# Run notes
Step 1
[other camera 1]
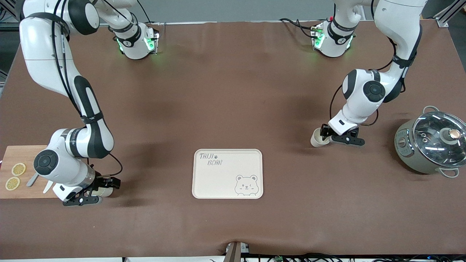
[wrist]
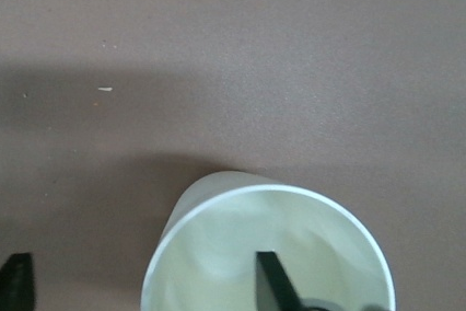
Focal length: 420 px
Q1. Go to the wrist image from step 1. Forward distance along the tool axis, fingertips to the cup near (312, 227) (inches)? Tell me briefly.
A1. Looks like 0.9 inches.

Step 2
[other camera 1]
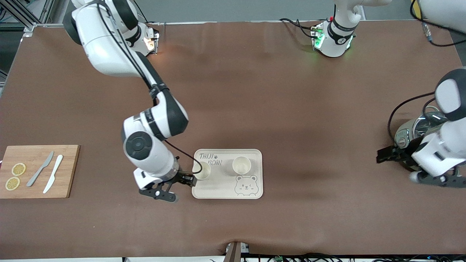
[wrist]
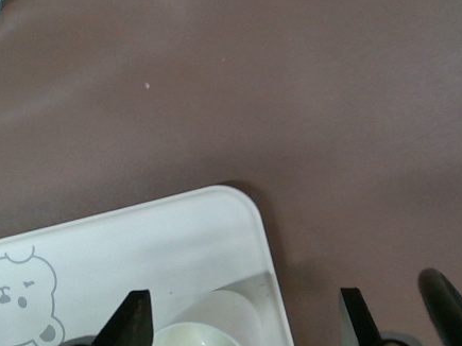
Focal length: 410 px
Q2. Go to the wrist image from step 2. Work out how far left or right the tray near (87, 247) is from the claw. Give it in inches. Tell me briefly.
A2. Maybe 5.4 inches to the left.

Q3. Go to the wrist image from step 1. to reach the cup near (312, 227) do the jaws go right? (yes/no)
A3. yes

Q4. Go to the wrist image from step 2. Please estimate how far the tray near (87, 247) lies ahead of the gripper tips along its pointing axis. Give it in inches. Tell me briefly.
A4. 6.5 inches.

